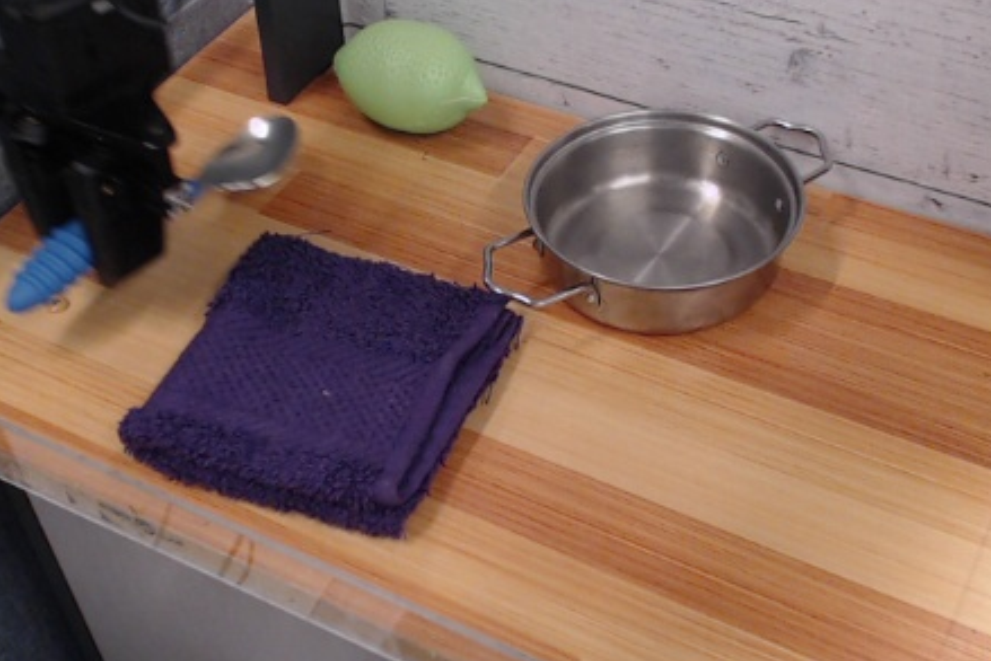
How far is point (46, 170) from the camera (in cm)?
48.0
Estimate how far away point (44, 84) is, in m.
0.44
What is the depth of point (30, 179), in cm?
47.7
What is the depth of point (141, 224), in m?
0.48
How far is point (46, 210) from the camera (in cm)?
48.7
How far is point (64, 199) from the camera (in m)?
0.49
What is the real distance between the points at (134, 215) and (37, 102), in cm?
5.0
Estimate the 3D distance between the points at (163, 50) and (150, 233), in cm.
6.4
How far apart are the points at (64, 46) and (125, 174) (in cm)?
4.4
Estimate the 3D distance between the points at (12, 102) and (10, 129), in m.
0.01
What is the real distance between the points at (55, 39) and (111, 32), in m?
0.02
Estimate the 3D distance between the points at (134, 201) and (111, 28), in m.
0.06
